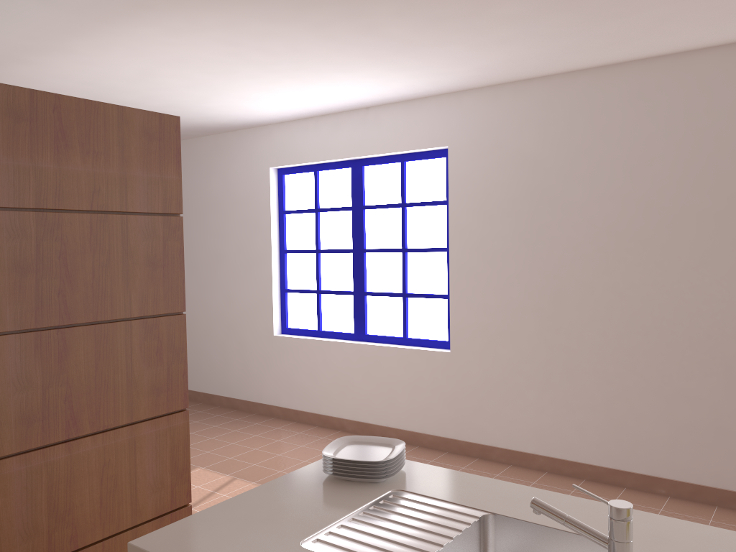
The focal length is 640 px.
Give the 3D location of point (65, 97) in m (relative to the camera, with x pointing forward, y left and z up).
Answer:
(2.20, 1.04, 0.62)

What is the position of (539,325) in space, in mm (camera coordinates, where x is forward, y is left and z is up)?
(4070, -1095, -319)

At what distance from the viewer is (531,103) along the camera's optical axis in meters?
4.03

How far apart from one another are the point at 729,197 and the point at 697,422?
1253 millimetres

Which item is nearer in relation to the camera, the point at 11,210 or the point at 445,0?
the point at 11,210

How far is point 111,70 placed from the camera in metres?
3.66

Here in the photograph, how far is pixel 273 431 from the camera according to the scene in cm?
507

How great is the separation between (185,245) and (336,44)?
3365mm

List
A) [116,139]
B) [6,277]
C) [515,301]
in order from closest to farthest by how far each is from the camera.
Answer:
1. [6,277]
2. [116,139]
3. [515,301]

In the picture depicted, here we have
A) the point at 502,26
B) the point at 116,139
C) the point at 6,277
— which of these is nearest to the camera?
the point at 6,277

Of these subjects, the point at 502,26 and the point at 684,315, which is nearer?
the point at 502,26

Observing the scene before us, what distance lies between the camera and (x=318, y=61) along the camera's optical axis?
356cm

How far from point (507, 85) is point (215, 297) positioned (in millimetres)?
3240

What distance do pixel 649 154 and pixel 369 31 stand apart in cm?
176

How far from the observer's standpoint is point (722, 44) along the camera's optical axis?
11.1ft

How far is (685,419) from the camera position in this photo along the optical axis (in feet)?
11.8

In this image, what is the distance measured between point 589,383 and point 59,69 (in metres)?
3.63

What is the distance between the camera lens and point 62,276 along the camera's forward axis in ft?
7.21

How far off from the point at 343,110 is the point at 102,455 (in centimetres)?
326

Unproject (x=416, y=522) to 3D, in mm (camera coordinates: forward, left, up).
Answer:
(1546, -118, -597)

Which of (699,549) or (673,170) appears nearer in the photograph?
(699,549)

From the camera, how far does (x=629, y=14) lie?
2.90m

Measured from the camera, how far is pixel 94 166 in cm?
229
